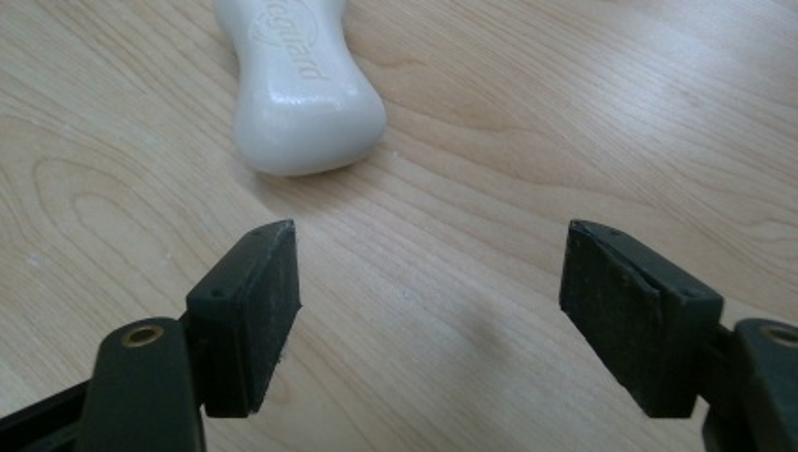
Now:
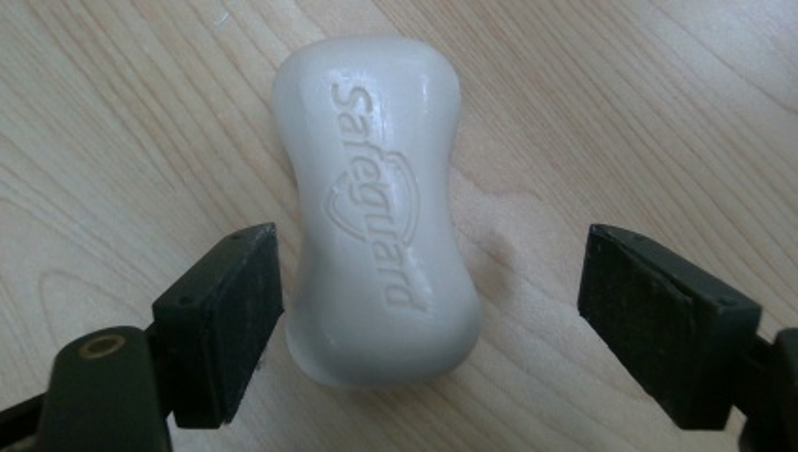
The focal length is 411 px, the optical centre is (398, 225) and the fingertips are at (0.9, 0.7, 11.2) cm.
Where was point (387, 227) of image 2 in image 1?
[295, 37]
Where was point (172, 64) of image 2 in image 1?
[142, 23]
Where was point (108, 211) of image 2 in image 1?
[92, 114]
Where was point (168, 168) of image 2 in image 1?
[141, 82]
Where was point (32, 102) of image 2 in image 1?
[37, 56]
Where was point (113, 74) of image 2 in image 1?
[99, 33]
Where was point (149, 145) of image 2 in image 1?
[126, 70]
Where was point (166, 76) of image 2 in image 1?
[138, 30]
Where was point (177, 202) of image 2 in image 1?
[148, 101]
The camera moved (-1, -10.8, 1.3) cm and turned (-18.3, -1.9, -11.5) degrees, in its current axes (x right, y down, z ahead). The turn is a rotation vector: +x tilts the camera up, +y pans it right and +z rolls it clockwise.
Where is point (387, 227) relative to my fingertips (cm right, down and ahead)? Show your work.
Same point in image 1: (295, 37)
Lens distortion: small
Without the rotation = (295, 37) rotated by (18.3, 1.9, 11.5) degrees = (350, -175)
Disparity in y = -175 − 227 = -402 px
Pixels from centre = -175 − 225 = -400 px
Depth = (focal length × move down − pixels from centre × move ahead) ÷ disparity = (411 × (-10.8) − (-400) × 1.3) ÷ (-402) = (-4438.8 − (-520)) ÷ (-402) = -3918.8 ÷ (-402) = 9.7 cm
Right of the camera = (x − centre x) × depth ÷ focal length = (387 − 398) × 9.7 ÷ 411 = -0.3 cm
Down from the camera = (y − centre y) × depth ÷ focal length = (227 − 225) × 9.7 ÷ 411 = 0.0 cm
From the fingertips = (right, down, depth) − fingertips = (-0.3, 0.0, 9.7) − (0.9, 0.7, 11.2) = (-1.2, -0.7, -1.5) cm
Is that point where the fingertips would close? maybe
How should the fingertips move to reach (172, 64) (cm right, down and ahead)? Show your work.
Same point in image 1: (142, 23)
Lens distortion: small
Without the rotation = (142, 23) rotated by (18.3, 1.9, 11.5) degrees = (164, -236)
Disparity in y = -236 − 64 = -300 px
Pixels from centre = -236 − 225 = -461 px
Depth = (focal length × move down − pixels from centre × move ahead) ÷ disparity = (411 × (-10.8) − (-461) × 1.3) ÷ (-300) = (-4438.8 − (-599.3)) ÷ (-300) = -3839.5 ÷ (-300) = 12.8 cm
Right of the camera = (x − centre x) × depth ÷ focal length = (172 − 398) × 12.8 ÷ 411 = -7.0 cm
Down from the camera = (y − centre y) × depth ÷ focal length = (64 − 225) × 12.8 ÷ 411 = -5.0 cm
From the fingertips = (right, down, depth) − fingertips = (-7.0, -5.0, 12.8) − (0.9, 0.7, 11.2) = (-7.9, -5.7, 1.6) cm
Is that point where the fingertips would close? no
